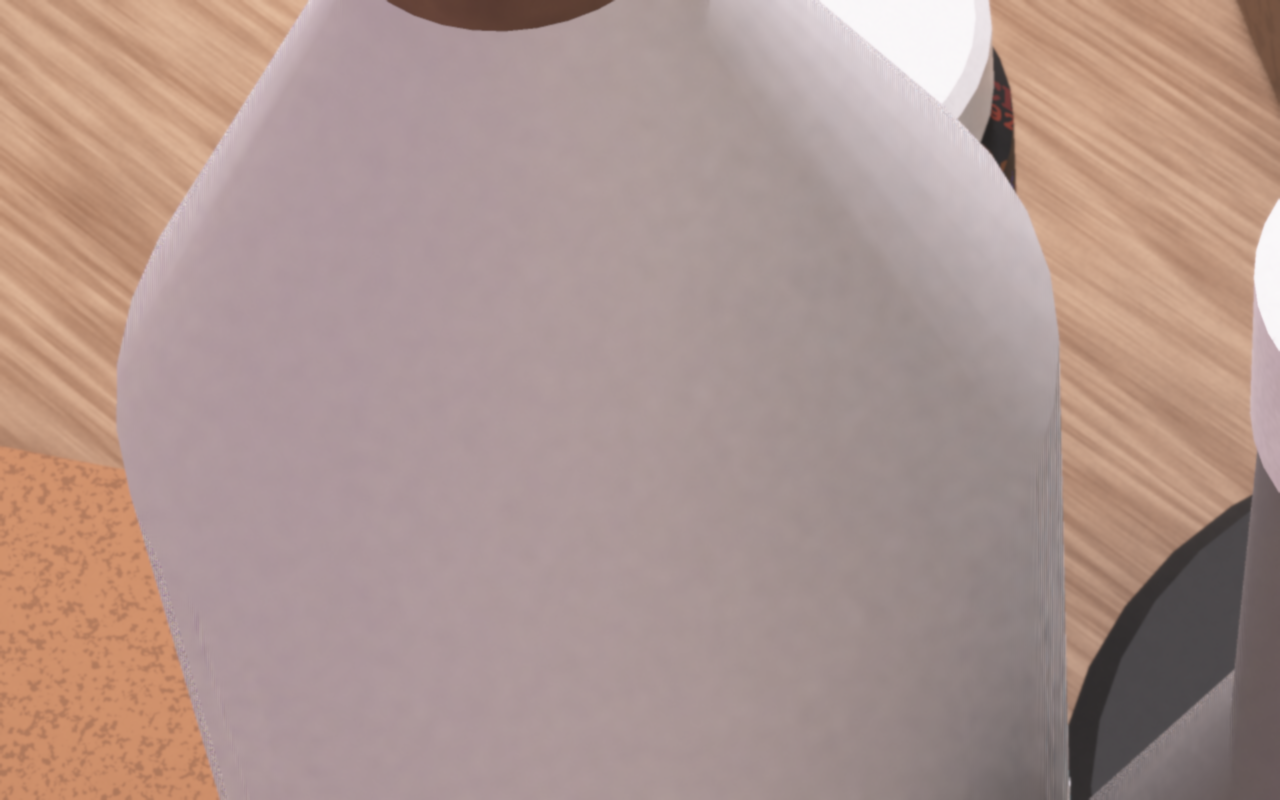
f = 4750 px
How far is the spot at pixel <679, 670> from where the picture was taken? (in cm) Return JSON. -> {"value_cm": 41.3}
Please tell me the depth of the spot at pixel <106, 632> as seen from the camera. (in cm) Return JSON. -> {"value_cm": 63.3}
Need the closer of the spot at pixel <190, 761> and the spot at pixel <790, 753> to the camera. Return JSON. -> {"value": "spot at pixel <790, 753>"}
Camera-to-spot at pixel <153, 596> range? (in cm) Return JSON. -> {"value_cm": 63.6}
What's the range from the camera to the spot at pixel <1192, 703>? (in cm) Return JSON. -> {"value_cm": 66.6}
